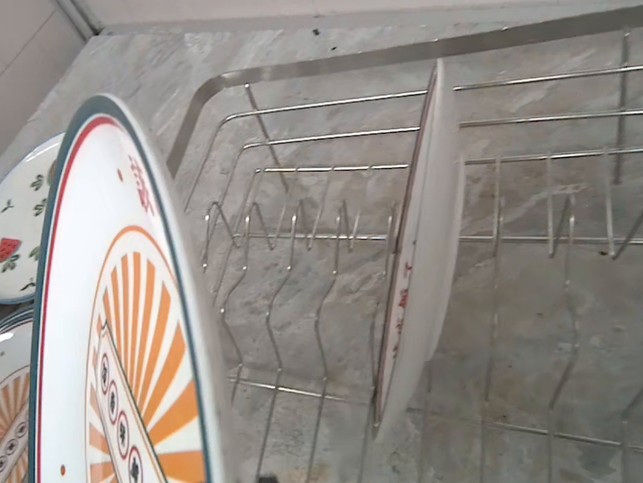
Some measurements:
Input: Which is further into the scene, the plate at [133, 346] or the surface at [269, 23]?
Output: the surface at [269, 23]
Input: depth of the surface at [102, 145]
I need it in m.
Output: 0.150 metres
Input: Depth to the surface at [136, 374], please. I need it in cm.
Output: 15.0 centimetres
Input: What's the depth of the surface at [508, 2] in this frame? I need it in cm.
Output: 54.3 centimetres
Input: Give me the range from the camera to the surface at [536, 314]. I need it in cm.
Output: 37.5 centimetres
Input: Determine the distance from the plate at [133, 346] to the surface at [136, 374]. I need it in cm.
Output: 0.7 centimetres
